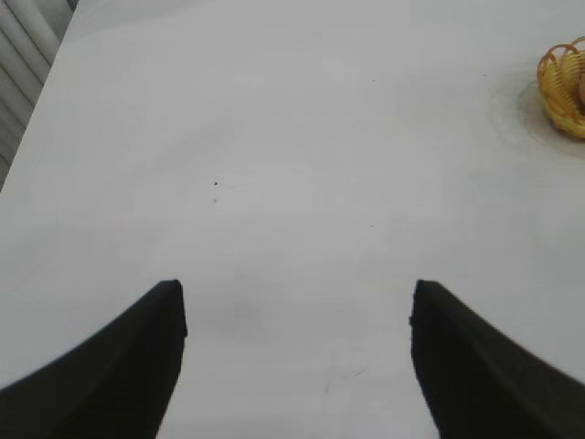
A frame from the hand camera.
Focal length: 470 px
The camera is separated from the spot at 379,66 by 20.6 in.
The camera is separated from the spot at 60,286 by 15.2 in.
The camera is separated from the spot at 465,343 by 3.5 in.
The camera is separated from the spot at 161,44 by 22.1 in.
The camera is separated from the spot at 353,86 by 20.0 in.
